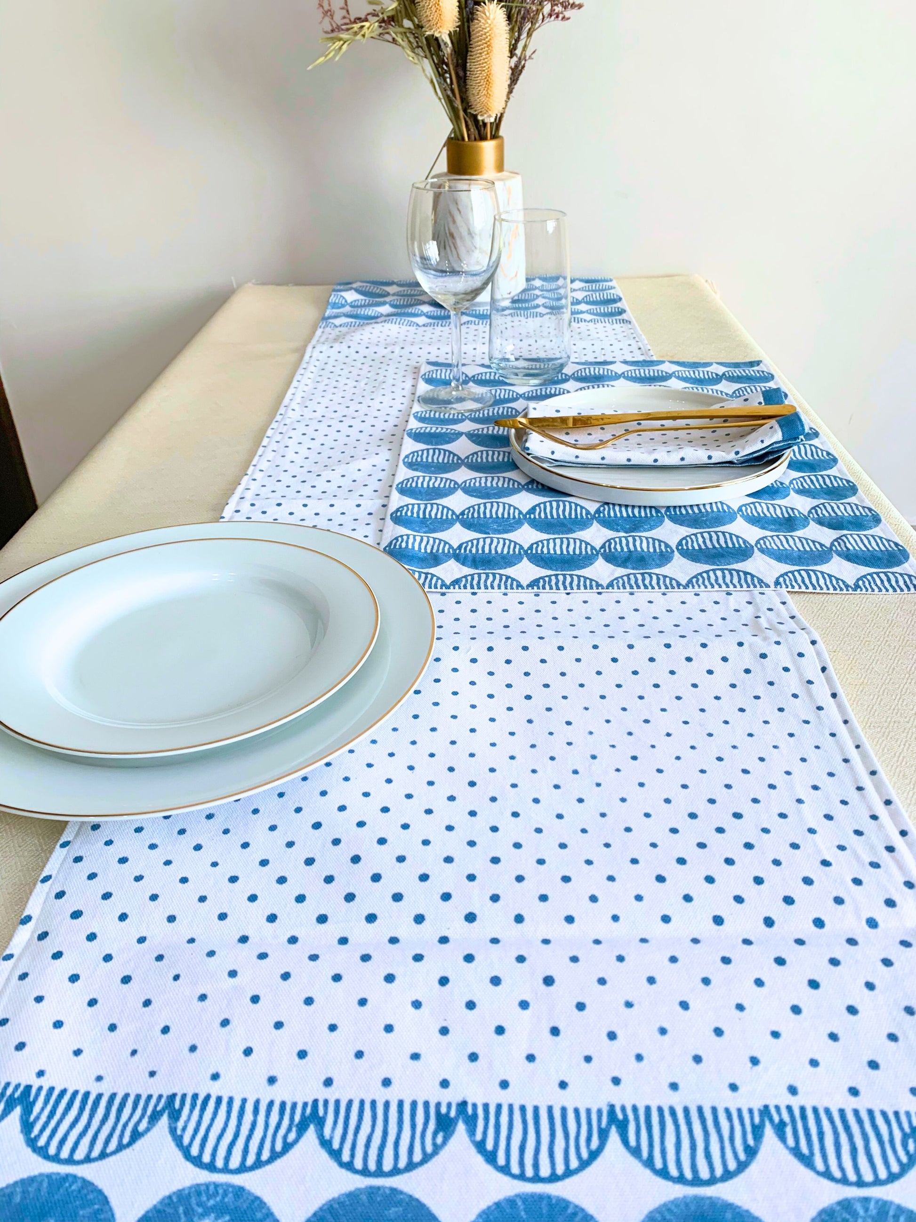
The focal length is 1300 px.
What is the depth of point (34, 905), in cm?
61.5
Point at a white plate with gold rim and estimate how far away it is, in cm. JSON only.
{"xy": [651, 481], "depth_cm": 89.4}
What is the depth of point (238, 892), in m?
0.620
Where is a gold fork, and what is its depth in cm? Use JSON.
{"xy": [630, 418], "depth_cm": 93.8}
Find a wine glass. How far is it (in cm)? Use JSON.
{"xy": [453, 265], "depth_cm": 97.9}
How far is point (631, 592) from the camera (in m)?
0.799
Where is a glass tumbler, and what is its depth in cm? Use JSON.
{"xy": [531, 297], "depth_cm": 102.8}
